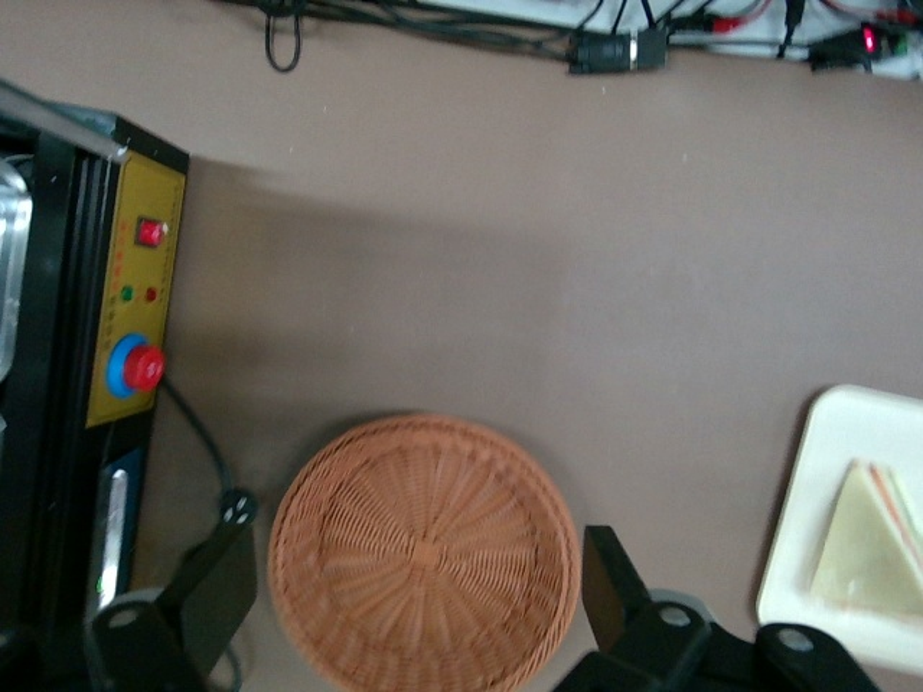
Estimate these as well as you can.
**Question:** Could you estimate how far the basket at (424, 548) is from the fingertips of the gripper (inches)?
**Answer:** 16.6

